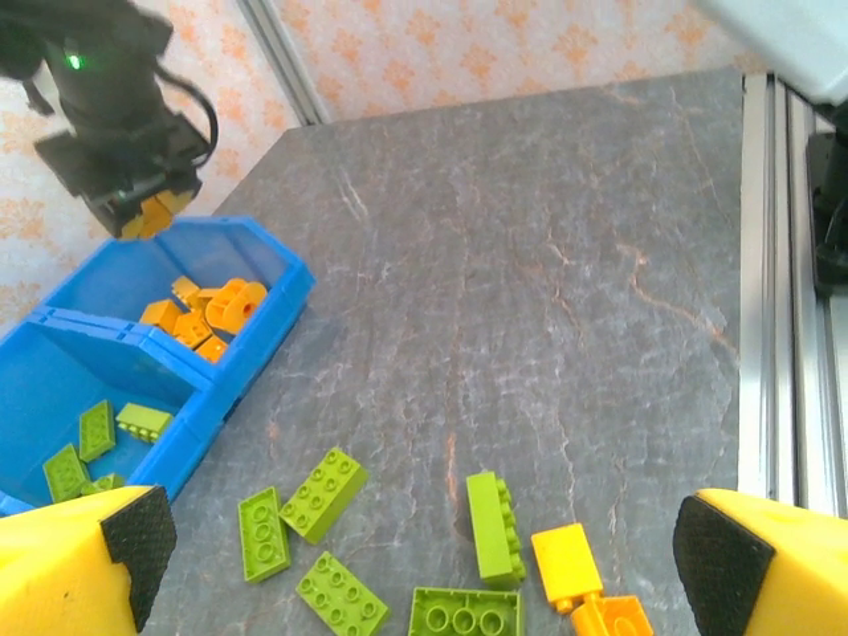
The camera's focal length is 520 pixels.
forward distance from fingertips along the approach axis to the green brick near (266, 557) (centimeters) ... 18.8
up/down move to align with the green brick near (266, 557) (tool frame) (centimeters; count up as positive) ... -24.2
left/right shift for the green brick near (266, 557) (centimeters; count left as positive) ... 11.2
